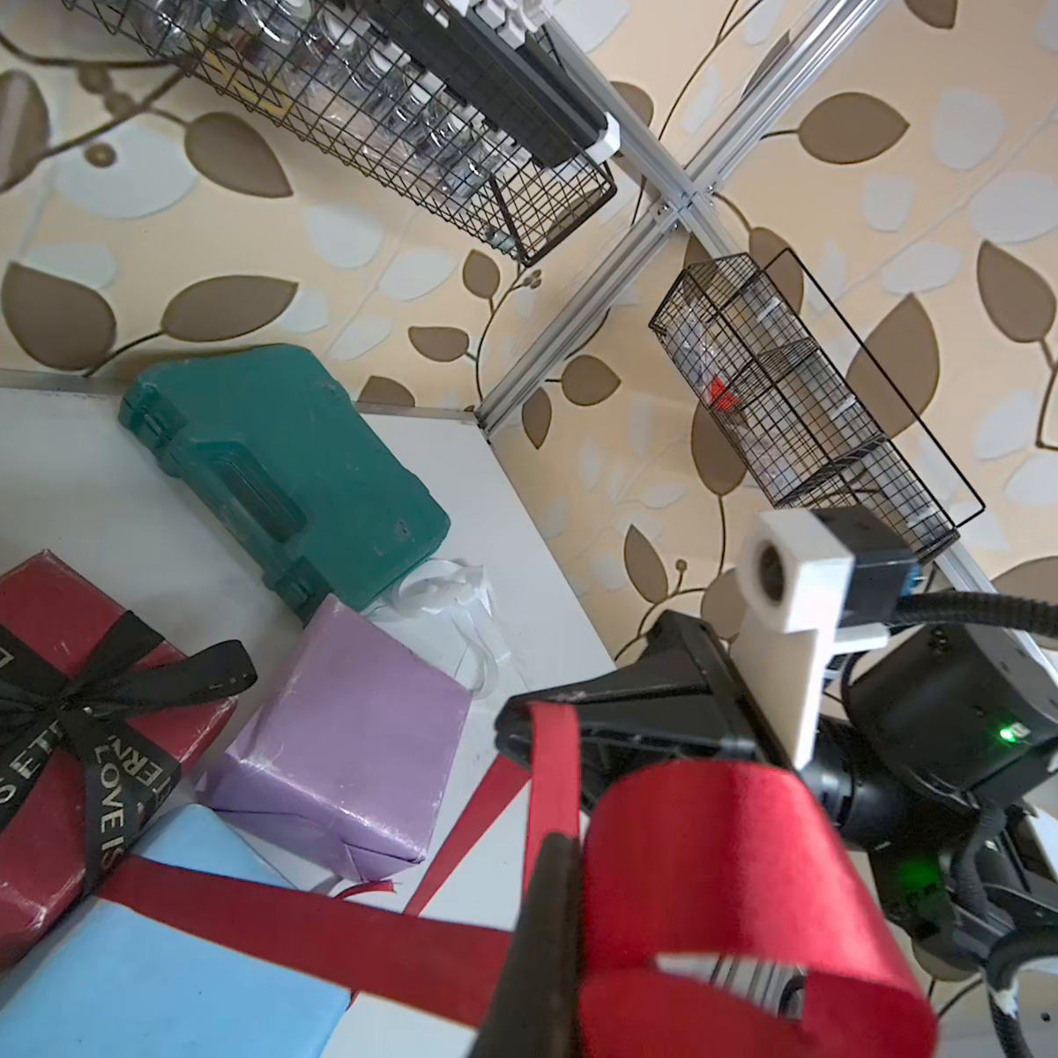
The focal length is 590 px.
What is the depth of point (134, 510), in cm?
45.6
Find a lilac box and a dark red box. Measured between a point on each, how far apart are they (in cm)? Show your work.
Lilac box: at (329, 777), depth ~ 37.3 cm
Dark red box: at (40, 846), depth ~ 26.6 cm
Offset in the image plane ~ 8.5 cm
Depth offset = 37.3 - 26.6 = 10.7 cm
Distance = sqrt(offset in the image plane**2 + depth offset**2) = sqrt(8.5**2 + 10.7**2) = 13.7 cm
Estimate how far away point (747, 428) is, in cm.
67.6
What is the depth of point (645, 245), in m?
0.78
